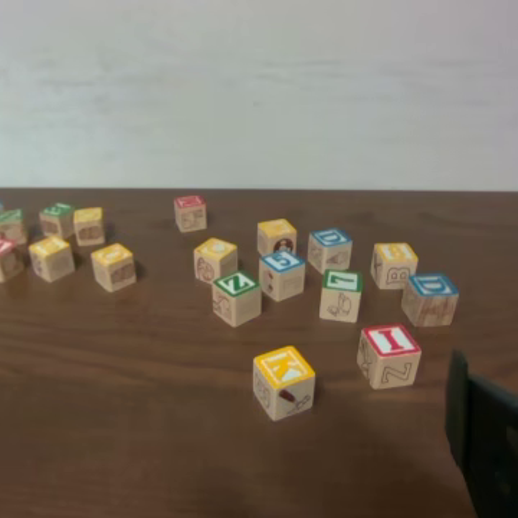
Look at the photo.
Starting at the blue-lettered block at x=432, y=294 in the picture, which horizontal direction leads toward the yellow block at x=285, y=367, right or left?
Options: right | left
left
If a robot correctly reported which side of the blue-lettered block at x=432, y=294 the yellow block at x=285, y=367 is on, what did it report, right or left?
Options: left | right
left
